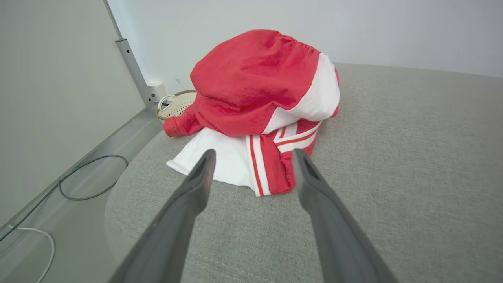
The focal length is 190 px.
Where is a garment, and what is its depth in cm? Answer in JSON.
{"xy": [264, 78], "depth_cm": 20.0}
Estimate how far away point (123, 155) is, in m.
0.763
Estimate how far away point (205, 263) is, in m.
0.166
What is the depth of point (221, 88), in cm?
21.8
